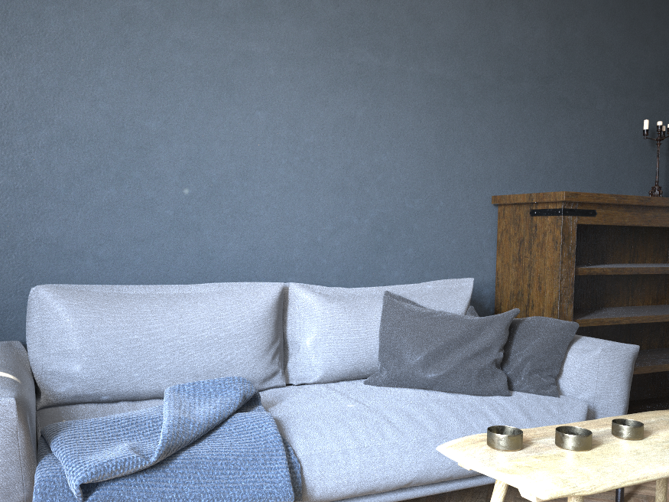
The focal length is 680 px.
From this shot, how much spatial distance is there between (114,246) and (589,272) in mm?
2039

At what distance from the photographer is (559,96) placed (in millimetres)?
3476

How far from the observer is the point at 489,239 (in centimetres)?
330

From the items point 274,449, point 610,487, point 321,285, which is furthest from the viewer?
point 321,285

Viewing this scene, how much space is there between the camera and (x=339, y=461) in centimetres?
187

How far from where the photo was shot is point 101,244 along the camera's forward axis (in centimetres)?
245

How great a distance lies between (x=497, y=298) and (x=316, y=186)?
3.55 ft

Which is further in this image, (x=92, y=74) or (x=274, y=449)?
(x=92, y=74)

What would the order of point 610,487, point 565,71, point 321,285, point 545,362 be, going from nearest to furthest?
point 610,487 < point 545,362 < point 321,285 < point 565,71

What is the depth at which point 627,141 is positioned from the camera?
12.2 feet

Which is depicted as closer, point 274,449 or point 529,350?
point 274,449

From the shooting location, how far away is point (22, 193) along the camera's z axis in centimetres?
232

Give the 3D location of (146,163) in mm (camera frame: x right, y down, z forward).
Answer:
(-701, -326, 2519)

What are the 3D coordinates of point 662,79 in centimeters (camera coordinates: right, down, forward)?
(181, -94, 383)

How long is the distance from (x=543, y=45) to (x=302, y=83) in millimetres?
1347

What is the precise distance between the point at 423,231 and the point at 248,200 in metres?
0.86

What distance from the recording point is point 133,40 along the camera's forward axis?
2486 mm

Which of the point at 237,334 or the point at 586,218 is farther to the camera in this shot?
the point at 586,218

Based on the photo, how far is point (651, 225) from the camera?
3.20 metres

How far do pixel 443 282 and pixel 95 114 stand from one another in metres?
1.53

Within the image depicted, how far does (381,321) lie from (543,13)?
189 cm

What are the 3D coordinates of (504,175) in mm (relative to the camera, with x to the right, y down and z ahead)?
(825, -364, 3327)

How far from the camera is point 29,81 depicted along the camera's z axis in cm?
232
